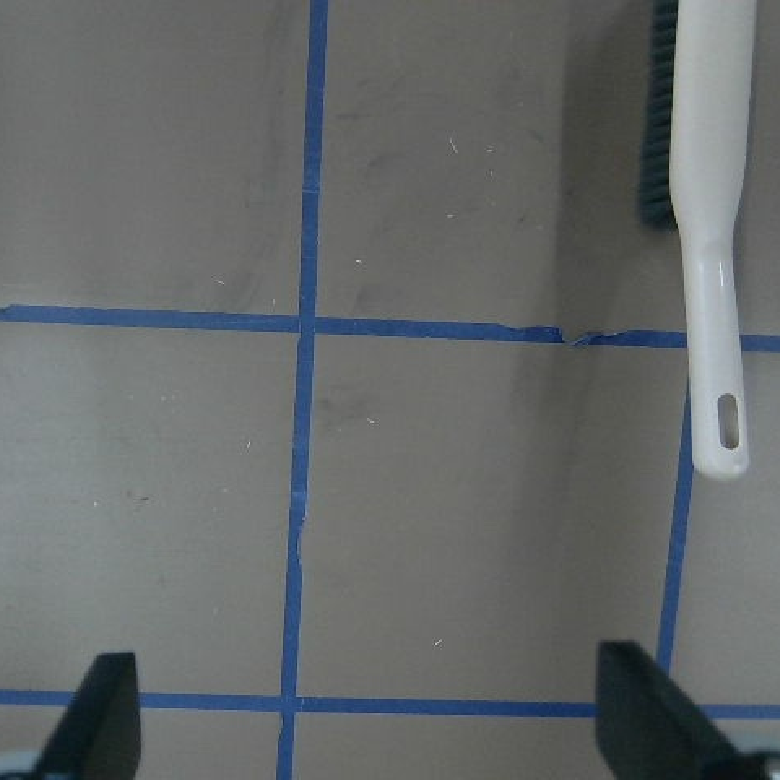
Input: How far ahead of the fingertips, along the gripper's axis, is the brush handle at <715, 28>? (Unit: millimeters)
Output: 247 millimeters.
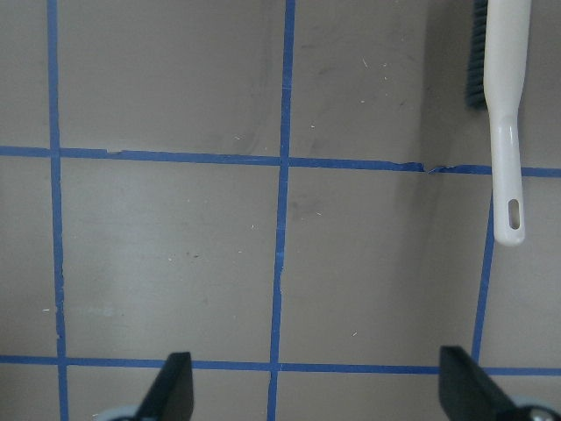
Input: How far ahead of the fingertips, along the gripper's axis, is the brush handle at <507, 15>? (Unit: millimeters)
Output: 240 millimeters.
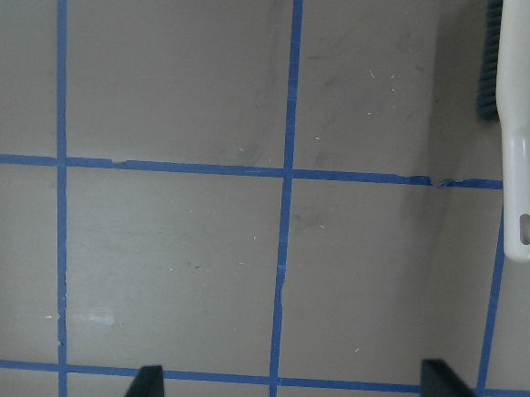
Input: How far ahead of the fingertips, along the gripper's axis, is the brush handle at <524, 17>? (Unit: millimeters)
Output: 242 millimeters.
